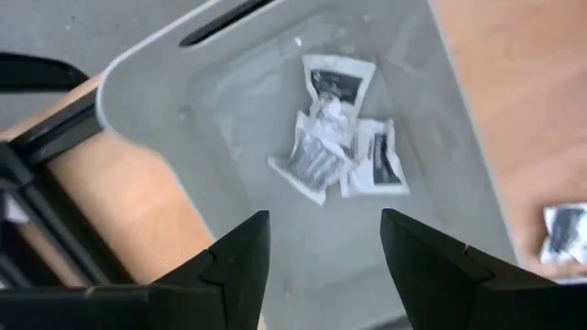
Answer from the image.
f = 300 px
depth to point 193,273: 0.06 meters
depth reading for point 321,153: 0.19 meters
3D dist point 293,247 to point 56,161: 0.18 meters
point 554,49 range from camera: 0.18 meters
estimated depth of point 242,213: 0.21 meters
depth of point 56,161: 0.21 meters
